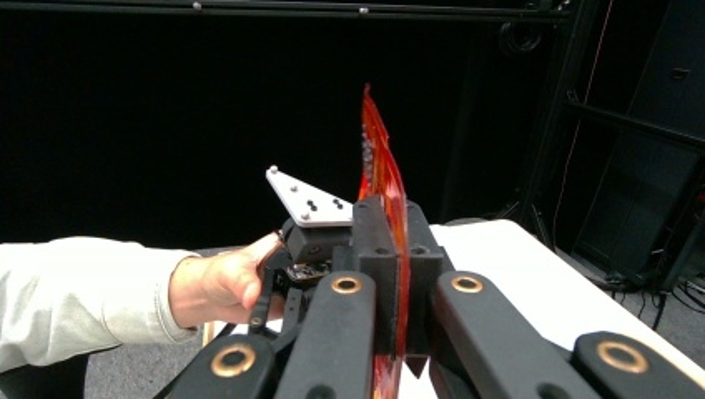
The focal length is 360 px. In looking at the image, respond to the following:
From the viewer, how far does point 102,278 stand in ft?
1.066

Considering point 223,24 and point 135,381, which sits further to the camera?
point 135,381

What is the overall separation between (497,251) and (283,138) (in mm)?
872

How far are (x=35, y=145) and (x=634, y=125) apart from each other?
183.7 cm

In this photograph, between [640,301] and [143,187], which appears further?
[640,301]

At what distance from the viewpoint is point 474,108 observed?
1.427m

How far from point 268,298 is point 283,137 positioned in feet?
3.534

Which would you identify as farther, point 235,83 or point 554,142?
point 554,142

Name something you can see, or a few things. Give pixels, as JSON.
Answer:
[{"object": "film", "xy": [383, 175]}]

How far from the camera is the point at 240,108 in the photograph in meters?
1.191

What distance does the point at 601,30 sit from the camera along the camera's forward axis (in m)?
1.259

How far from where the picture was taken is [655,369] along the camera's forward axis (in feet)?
0.165

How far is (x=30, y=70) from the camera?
100.0 centimetres

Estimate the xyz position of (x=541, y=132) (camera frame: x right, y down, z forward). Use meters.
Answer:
(0.755, -0.268, 1.436)

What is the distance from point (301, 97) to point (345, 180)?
363 mm

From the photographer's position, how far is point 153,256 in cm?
33.9

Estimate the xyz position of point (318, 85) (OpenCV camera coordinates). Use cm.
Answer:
(-11.3, -38.4, 122.0)

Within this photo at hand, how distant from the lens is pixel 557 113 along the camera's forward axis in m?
1.379
